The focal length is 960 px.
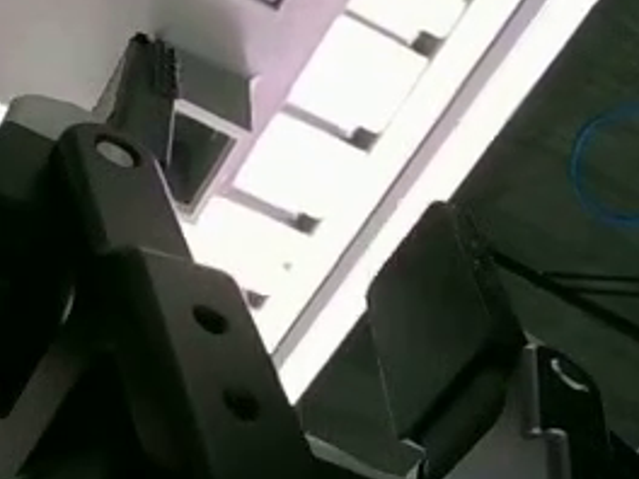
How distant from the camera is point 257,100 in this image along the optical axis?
0.324 m

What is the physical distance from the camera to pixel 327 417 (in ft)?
5.227

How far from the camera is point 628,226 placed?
4.682 ft

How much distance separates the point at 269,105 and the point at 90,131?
8.33 inches

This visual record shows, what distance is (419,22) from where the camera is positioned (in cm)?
32.2

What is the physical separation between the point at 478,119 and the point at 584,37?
982mm

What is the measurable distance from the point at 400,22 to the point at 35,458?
0.823 feet

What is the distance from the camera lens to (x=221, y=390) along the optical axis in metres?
0.083

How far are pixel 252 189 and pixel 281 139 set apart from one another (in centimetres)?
2.3

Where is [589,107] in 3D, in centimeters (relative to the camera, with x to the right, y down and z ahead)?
(35.6, -17.6, 131.7)

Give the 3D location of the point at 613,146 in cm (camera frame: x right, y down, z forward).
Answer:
(39.8, -12.8, 135.5)

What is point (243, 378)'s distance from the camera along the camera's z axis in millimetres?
86

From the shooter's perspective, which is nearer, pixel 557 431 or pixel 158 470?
pixel 158 470

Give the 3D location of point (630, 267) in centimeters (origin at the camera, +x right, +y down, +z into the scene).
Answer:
(45.5, 4.1, 146.6)

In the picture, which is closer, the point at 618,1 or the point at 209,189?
the point at 209,189

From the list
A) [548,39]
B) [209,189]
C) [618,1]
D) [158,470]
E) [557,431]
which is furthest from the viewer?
[618,1]

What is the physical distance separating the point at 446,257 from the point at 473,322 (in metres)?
0.017

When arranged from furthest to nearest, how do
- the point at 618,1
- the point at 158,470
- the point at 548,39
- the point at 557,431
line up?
the point at 618,1 → the point at 548,39 → the point at 557,431 → the point at 158,470

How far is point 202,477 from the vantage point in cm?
7.4

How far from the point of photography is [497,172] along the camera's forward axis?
1360 millimetres

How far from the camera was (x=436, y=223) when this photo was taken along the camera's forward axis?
0.159 meters
